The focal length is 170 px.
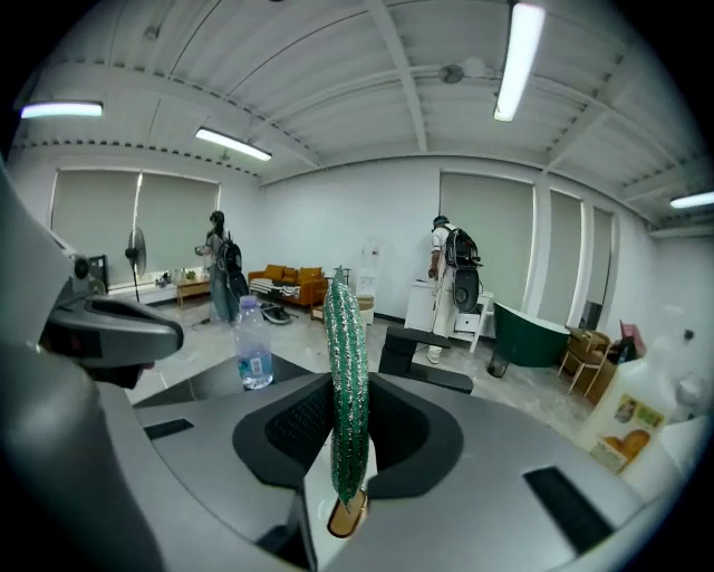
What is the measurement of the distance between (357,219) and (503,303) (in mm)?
2638

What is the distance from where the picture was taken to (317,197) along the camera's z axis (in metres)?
2.89

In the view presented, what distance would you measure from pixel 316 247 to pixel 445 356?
8.891 feet

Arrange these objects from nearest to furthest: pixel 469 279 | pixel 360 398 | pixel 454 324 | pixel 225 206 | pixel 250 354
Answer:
1. pixel 360 398
2. pixel 250 354
3. pixel 469 279
4. pixel 454 324
5. pixel 225 206

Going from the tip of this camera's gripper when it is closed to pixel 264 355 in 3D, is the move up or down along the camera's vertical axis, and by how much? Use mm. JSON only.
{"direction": "down", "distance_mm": 78}

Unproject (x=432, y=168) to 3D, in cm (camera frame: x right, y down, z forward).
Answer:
(119.2, -184.4, 207.5)

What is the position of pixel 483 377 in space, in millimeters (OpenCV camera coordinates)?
(1314, 878, 1331)

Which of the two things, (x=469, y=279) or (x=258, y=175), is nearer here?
(x=469, y=279)

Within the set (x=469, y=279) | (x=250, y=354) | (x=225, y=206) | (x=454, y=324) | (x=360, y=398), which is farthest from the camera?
(x=225, y=206)

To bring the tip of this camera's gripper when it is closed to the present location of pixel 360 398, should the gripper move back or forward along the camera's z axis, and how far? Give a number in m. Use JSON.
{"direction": "back", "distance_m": 0.026}

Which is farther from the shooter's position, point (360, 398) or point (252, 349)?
point (252, 349)

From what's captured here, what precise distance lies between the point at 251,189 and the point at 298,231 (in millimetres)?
1708

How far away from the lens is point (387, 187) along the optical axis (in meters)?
2.39

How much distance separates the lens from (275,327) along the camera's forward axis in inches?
83.64

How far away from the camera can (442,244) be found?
1564mm

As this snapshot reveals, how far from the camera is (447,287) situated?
60.75 inches

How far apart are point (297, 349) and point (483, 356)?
2208 mm

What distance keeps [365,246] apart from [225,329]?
2272 mm

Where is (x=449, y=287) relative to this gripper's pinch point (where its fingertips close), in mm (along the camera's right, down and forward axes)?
(957, -76, 1430)

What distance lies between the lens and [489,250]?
199.8 centimetres

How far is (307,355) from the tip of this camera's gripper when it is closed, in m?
1.72

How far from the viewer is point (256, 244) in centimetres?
374.6

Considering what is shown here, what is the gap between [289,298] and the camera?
2.67 meters

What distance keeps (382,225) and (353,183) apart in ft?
3.01

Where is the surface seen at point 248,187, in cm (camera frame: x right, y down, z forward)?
(-239.6, -234.5, 310.4)

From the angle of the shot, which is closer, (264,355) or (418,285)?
(264,355)

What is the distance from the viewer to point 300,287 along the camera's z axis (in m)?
2.54
